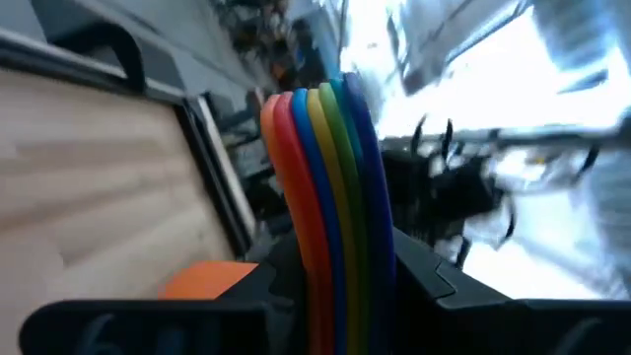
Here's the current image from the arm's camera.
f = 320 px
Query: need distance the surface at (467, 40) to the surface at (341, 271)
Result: Somewhere around 4097 millimeters.
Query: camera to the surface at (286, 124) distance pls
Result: About 68 millimeters from the camera.
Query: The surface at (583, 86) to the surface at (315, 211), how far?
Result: 3080 millimeters or so.
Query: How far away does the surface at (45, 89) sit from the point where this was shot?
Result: Around 312 millimeters.
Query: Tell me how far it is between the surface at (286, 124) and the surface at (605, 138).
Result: 2963 millimeters or so.
